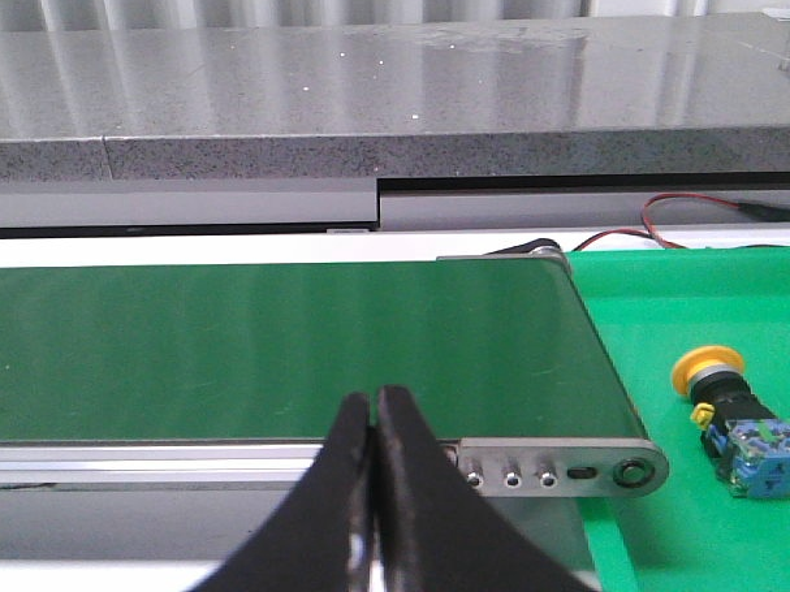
**Question:** In the image, does the button appear up or down from the green tray at (686, 541)?
**Answer:** up

**Question:** fingertips short of the green tray at (686, 541) after moving the gripper 5 centimetres forward?
**Answer:** yes

**Question:** Horizontally, is the green tray at (686, 541) on the left of the gripper?
**Answer:** no

**Question:** Is advancing the gripper 28 centimetres enough to take its fingertips past the button?
**Answer:** yes

**Question:** If the gripper wants to steer clear of the button, which way should it move laterally?
**Answer:** left

